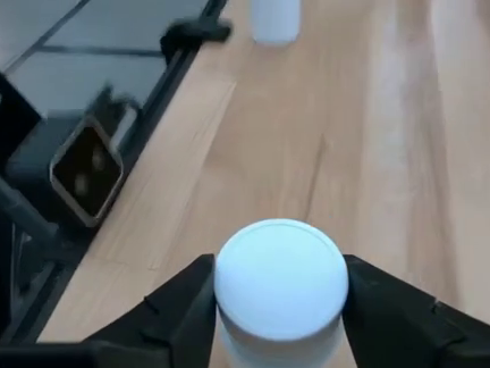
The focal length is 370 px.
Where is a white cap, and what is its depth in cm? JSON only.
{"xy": [281, 279], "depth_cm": 9.6}
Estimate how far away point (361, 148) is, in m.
0.221
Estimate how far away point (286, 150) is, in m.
0.227
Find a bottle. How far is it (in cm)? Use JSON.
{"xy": [269, 35], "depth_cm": 29.6}
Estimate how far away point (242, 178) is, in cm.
21.7
